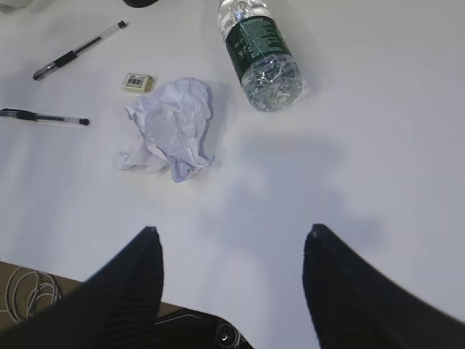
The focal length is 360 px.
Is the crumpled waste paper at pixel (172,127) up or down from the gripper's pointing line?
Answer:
In the gripper frame, the vertical direction toward the crumpled waste paper at pixel (172,127) is down.
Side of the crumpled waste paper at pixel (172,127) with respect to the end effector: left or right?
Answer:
For the crumpled waste paper at pixel (172,127), it's left.
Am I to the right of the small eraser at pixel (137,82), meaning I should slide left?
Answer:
yes
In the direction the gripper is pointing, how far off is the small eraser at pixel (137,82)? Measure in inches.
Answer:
The small eraser at pixel (137,82) is 13.5 in ahead.
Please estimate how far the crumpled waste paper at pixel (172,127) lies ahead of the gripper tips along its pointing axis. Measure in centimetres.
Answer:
About 23.7 cm.
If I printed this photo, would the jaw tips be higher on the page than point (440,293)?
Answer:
Yes.
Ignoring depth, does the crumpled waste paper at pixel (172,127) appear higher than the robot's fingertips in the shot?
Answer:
Yes.
